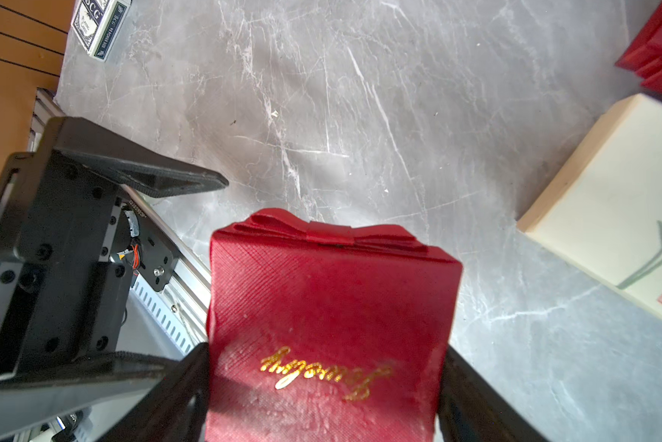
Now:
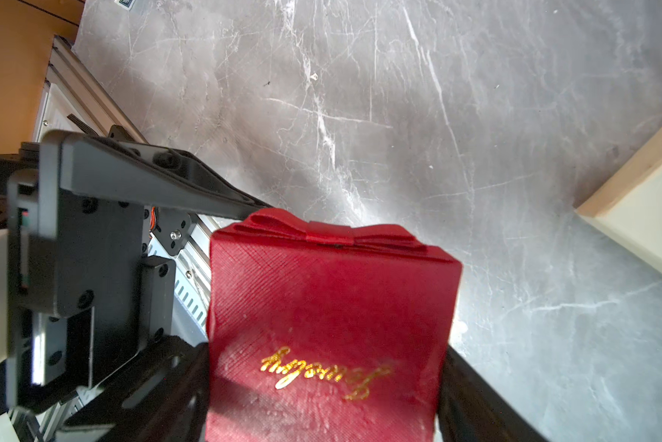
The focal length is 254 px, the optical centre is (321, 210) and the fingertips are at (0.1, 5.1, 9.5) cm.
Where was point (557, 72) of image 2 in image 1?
[486, 98]
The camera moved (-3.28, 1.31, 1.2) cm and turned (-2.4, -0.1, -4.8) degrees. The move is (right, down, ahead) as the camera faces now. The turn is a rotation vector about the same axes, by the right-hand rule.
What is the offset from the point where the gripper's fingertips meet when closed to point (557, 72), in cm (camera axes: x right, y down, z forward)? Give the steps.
Match in image 1: (486, 98)
Lens distortion: small
Corrected for the turn = (486, 98) rotated by (2.4, 0.1, 4.8) degrees = (499, 100)
Shift in x = 499 - 557 = -58 px
Pixels from centre = 499 - 321 = 178 px
Depth = (focal length · move right - pixels from centre · move ahead) / shift = (254 · (-3.28) - 178 · 1.2) / (-58) = (-833.12 - 213.6) / (-58) = -1046.72 / (-58) = 18.0 cm
Right of the camera ≈ 16.8 cm
Down from the camera ≈ -9.0 cm
From the fingertips = (right, down, depth) - fingertips = (16.8, -9.0, 18.0) - (0.1, 5.1, 9.5) = (16.7, -14.1, 8.5) cm
Between the fingers? no
